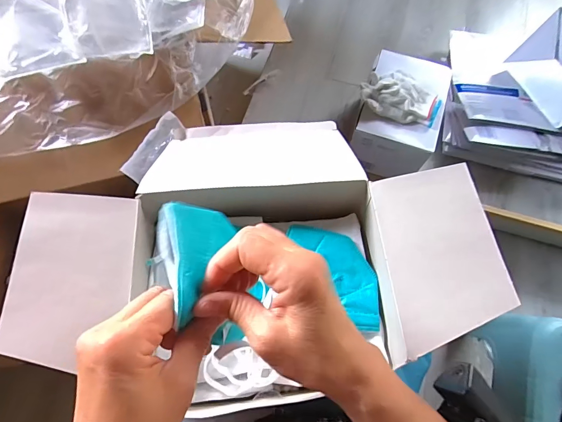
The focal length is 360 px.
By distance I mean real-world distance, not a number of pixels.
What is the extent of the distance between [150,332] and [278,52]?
1.041m

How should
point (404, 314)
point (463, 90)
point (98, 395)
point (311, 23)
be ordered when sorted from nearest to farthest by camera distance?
point (98, 395)
point (404, 314)
point (463, 90)
point (311, 23)

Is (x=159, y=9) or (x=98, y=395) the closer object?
(x=98, y=395)

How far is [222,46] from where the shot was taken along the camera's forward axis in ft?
2.058

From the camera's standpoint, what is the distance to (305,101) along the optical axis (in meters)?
1.041

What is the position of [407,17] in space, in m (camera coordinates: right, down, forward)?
(0.404, -0.617, 1.139)

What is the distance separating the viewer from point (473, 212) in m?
0.342

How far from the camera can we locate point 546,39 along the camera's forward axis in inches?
35.18

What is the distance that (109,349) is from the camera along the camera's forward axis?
20.3 centimetres

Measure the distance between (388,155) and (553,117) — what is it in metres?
0.463

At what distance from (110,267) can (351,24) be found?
1.093 metres

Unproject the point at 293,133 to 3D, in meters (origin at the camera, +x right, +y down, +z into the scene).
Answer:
(0.019, -0.116, 0.537)

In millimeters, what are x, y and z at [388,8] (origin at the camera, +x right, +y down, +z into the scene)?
(344, -649, 1149)

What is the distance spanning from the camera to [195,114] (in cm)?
61.2

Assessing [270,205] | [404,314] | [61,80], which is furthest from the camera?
[61,80]

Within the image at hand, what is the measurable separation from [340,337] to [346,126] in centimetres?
86.3

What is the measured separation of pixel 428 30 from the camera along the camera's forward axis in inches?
43.95

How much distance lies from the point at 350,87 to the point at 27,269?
0.951m

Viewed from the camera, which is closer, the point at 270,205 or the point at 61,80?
the point at 270,205

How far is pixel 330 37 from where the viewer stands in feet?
3.663

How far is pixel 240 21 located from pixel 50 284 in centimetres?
54.5

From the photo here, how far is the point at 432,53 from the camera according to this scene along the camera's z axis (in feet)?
3.539

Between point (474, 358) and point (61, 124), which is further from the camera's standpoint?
point (474, 358)
